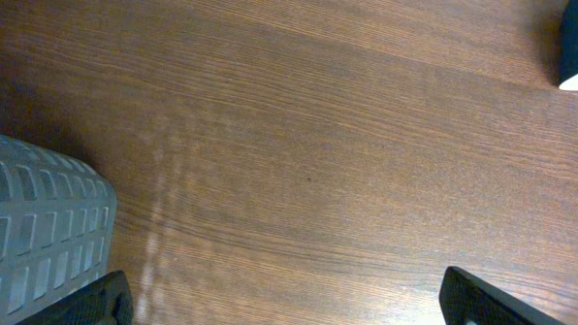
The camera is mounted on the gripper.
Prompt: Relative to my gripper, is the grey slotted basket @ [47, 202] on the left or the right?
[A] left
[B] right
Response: A

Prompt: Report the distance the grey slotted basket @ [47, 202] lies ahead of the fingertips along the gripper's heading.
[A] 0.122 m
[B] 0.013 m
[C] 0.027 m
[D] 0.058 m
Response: A

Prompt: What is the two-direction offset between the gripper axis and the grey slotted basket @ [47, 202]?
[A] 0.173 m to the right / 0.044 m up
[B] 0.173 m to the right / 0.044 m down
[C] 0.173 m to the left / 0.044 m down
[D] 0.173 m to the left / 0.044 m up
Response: C

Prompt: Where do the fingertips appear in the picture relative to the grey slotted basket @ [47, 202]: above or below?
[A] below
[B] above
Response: A

